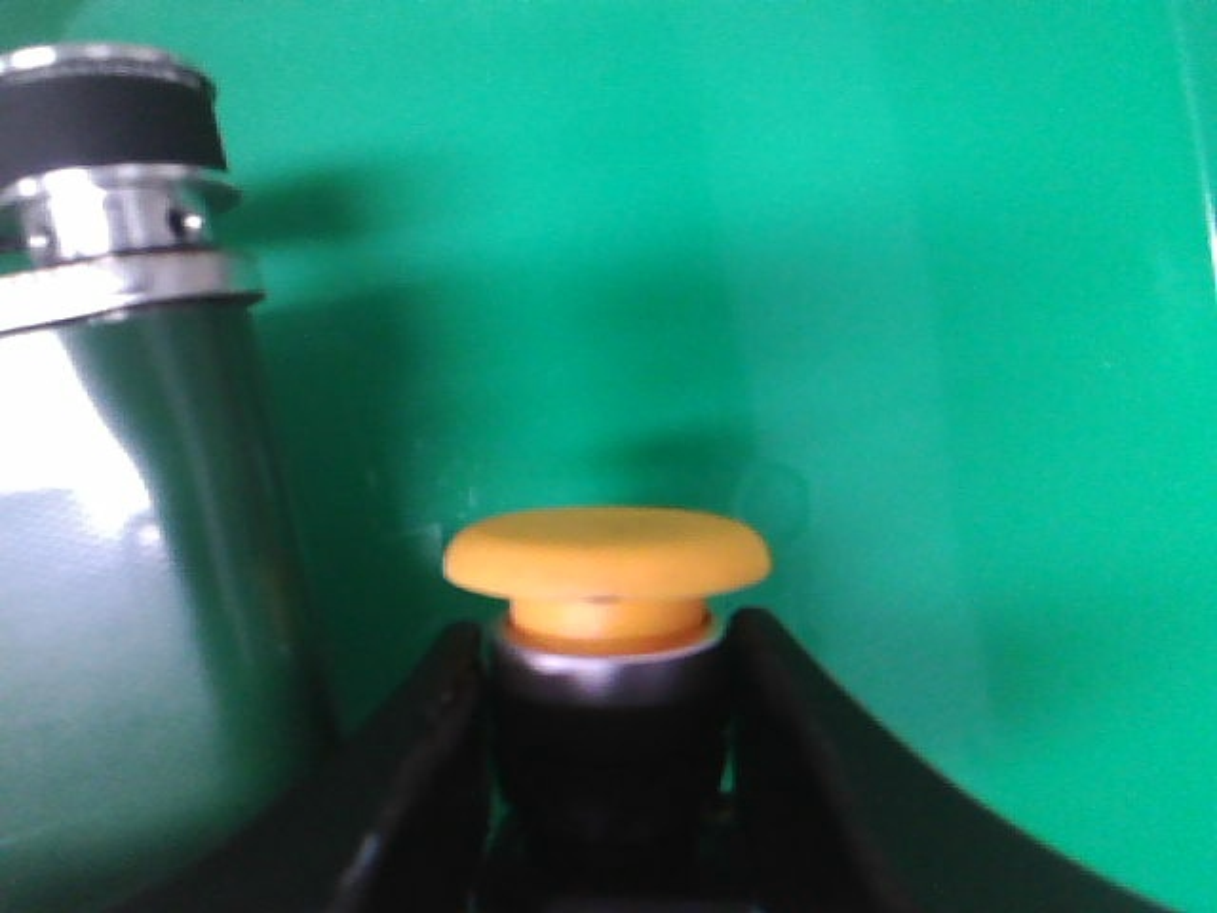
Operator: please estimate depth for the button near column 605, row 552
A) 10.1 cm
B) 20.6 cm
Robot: A)
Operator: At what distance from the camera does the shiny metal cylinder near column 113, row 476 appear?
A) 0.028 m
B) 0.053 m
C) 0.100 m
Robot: C)
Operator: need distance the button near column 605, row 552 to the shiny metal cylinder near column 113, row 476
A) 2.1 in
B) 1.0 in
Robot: A)
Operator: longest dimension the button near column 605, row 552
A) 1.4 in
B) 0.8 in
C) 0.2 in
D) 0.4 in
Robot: A)
